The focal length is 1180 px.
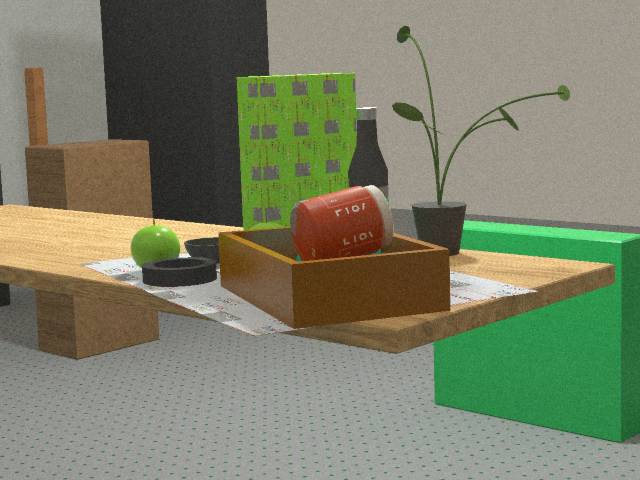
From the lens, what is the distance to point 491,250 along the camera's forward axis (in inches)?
116.58

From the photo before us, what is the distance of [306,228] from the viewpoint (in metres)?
1.45

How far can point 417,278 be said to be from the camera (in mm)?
1394

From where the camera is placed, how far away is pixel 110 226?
228.7 cm

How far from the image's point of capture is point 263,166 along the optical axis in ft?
5.90

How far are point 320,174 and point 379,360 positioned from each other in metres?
1.84

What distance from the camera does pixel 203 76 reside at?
4298mm

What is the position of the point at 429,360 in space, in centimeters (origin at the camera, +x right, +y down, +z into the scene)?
(33.6, 37.0, 361.7)

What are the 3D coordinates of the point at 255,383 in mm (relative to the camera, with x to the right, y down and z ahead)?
(-187, 417, 3422)

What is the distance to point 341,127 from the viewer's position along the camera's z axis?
1894 millimetres

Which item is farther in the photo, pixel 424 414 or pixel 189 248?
pixel 424 414

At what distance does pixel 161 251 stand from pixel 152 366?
1.99m

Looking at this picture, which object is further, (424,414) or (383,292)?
(424,414)

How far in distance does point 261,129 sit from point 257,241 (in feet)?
0.78

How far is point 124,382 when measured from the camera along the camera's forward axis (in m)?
3.48

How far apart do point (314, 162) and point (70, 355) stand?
7.033 feet

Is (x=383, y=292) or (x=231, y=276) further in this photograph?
(x=231, y=276)

